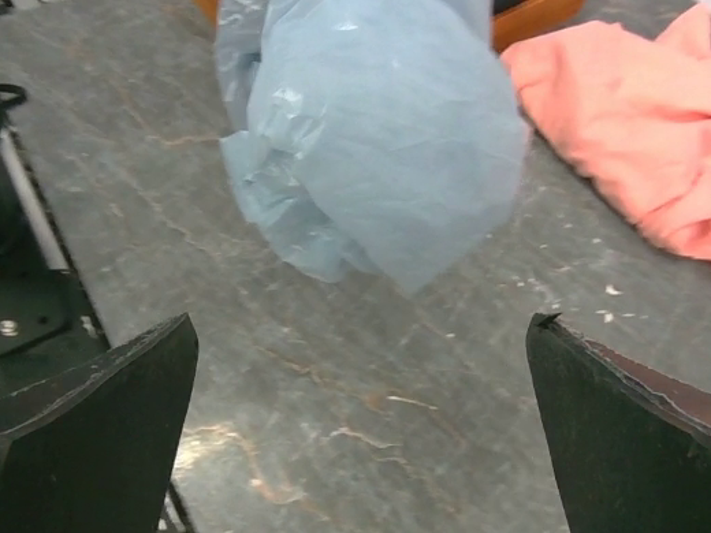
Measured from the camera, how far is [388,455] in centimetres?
39.0

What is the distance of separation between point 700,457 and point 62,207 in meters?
0.471

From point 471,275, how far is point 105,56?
0.375 meters

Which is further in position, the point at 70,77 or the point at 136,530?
the point at 70,77

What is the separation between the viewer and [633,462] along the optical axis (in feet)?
0.296

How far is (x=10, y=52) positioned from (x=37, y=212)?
17.5cm

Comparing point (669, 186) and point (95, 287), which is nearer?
point (95, 287)

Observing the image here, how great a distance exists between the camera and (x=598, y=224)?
1.620ft

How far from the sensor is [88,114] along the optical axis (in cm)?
49.7

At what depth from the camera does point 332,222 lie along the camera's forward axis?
0.164m

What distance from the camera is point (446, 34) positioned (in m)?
0.162

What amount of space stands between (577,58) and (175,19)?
37.1 centimetres

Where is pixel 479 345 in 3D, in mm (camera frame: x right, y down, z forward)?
(91, 58, 433)

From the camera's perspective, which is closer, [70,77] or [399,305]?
[399,305]

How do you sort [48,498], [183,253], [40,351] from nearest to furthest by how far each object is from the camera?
[48,498] → [40,351] → [183,253]

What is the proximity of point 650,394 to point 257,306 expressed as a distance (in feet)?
1.178

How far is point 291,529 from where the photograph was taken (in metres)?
0.364

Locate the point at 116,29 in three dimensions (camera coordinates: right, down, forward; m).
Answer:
(-0.220, -0.219, 0.545)

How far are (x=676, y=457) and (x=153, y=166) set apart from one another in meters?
0.463

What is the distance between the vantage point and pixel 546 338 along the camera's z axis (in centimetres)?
13.3

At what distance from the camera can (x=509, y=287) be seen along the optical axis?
18.01 inches

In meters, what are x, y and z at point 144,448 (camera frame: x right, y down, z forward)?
(-0.041, 0.035, 0.115)

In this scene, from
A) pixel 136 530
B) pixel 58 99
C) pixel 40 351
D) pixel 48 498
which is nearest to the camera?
pixel 48 498
